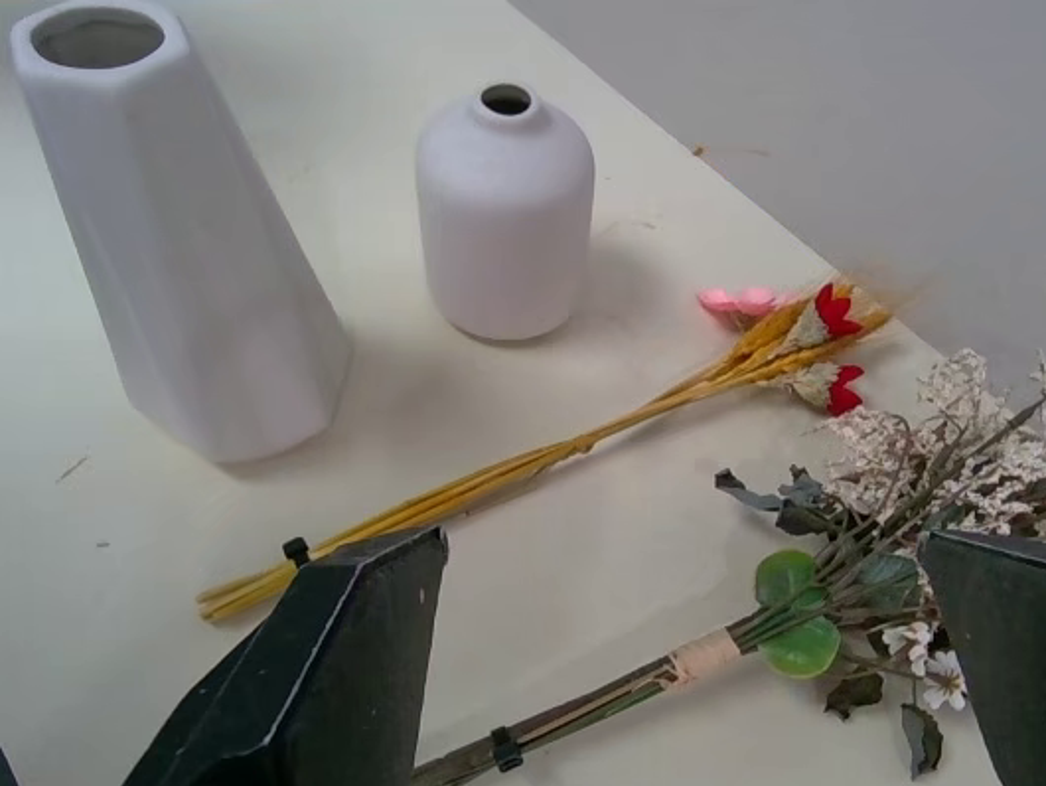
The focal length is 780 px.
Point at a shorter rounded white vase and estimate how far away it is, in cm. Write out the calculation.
Location: (506, 168)
Endpoints: (505, 83), (505, 338)
Apparent size = 338 − 83 = 255 px
Physical size ≈ 11.3 cm
Distance = focal length × physical size / apparent size = 780 × 11.3 / 255 = 34.6 cm
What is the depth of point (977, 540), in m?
0.096
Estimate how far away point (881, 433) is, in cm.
31.0
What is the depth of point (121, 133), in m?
0.213
